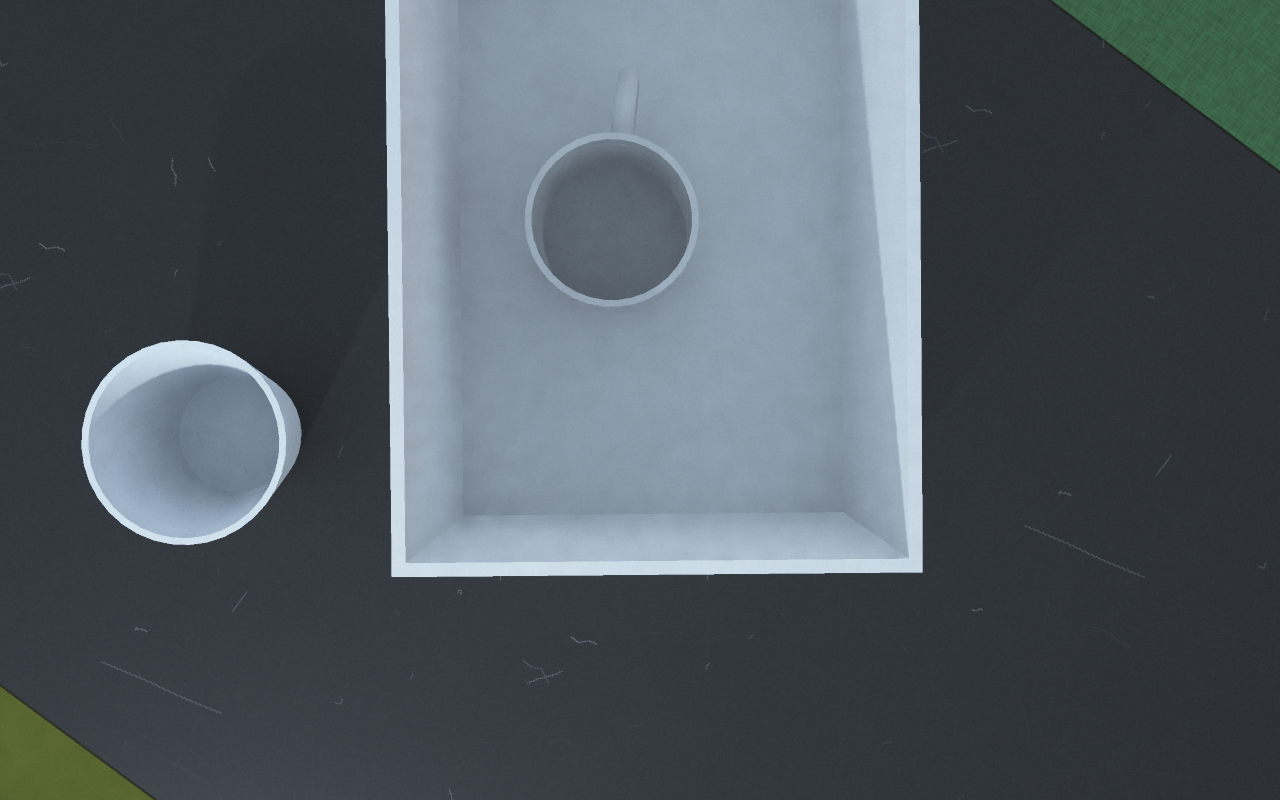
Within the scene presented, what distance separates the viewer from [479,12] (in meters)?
0.88

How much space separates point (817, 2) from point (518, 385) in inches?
9.52

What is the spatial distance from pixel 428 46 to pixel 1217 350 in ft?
1.38

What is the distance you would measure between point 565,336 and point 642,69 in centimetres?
13.8

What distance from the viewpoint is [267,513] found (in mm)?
884

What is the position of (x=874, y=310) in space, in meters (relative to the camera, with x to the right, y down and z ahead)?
(0.100, -0.038, 0.755)

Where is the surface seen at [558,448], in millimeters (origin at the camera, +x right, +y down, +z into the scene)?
(-41, 24, 880)

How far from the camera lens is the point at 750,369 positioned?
0.88m

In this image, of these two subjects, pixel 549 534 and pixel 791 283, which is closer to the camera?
pixel 549 534

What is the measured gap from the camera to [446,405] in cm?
80.8

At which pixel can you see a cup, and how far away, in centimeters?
(187, 441), 87.9 centimeters

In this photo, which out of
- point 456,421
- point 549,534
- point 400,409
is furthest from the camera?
point 456,421

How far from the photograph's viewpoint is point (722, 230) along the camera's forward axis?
0.88 m

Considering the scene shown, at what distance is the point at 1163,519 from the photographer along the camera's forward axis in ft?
2.90

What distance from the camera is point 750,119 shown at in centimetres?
87.7

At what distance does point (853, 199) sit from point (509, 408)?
200mm

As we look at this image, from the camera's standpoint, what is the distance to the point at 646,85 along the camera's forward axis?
0.88 metres

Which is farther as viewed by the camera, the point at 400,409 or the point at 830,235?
the point at 830,235
